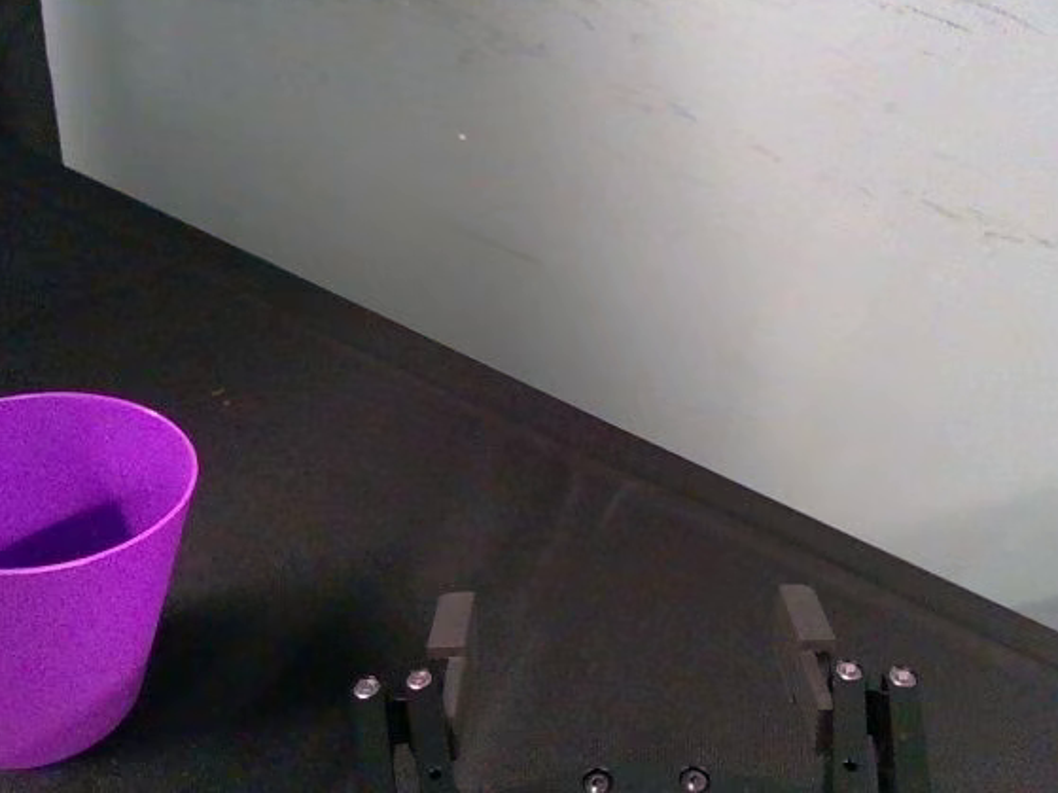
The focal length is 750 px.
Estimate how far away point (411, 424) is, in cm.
37.0
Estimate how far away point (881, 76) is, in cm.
58.0
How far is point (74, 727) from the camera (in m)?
0.194
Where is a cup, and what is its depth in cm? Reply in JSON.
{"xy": [63, 568], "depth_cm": 15.2}
